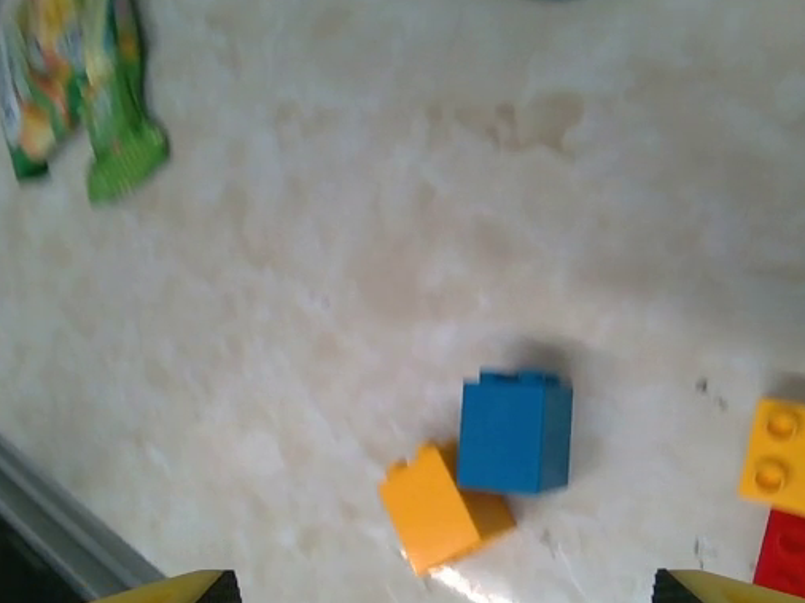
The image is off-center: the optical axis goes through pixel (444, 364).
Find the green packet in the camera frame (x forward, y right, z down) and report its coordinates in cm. [40.1, -24.4, -20.3]
